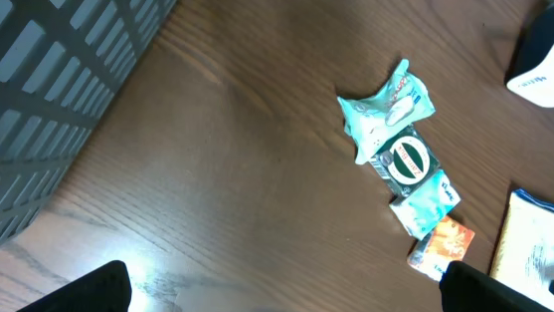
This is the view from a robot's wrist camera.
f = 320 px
Judging from the image, how far is the surface at [52, 71] from the surface at [111, 219]? Tell me briefly.
About 7.3 in, straight-line.
For this image, determine the depth of the surface at [158, 20]. Tell me briefly.
About 12.2 in from the camera.
Estimate the distance from the camera to the surface at [381, 51]. Tell me briefly.
Maybe 15.6 in.
Which is closer: the surface at [52, 71], the surface at [416, 211]? Answer in a sentence.
I'd say the surface at [52, 71].
how far away is the surface at [306, 307] from the camera in this shot
Answer in a sentence.
It's roughly 14.4 in from the lens.
What's the distance to the surface at [111, 219] from the camera position? Tell me briefly.
Estimated at 12.8 in.
Let me know the depth of the surface at [247, 236]. Tell me briefly.
13.9 in or so.
